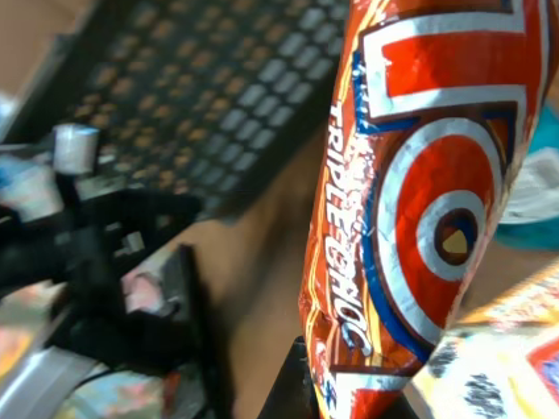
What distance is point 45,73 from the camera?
1.345ft

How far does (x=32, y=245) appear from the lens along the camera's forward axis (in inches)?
14.49

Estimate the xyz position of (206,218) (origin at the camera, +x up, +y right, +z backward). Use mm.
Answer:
(-11, -93, -570)

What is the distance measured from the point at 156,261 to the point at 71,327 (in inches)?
12.19

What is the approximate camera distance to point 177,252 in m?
0.648

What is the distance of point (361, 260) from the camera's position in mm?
61

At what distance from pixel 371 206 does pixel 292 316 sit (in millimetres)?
367

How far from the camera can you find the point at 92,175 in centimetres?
37.8

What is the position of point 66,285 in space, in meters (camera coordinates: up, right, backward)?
(-0.066, -0.184, -0.392)

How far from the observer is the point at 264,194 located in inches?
22.16

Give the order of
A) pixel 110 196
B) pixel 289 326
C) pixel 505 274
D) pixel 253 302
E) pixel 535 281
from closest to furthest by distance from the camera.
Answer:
pixel 535 281
pixel 505 274
pixel 110 196
pixel 289 326
pixel 253 302

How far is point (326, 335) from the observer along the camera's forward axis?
0.213 ft

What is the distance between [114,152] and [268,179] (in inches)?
7.13

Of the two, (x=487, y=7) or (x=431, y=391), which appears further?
(x=431, y=391)

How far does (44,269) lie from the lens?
1.216ft

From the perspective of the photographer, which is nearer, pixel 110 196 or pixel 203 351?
pixel 110 196

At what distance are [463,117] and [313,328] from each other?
0.039 metres

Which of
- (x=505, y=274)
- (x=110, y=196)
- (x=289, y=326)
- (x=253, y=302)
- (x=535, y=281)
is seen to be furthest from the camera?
(x=253, y=302)

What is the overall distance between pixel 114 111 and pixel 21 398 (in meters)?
0.284

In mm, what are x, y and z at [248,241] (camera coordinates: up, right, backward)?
(-40, -37, -542)

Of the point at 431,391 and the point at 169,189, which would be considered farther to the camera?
the point at 169,189

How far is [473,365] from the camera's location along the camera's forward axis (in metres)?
0.216

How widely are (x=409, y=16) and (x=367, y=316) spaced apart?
1.63 inches
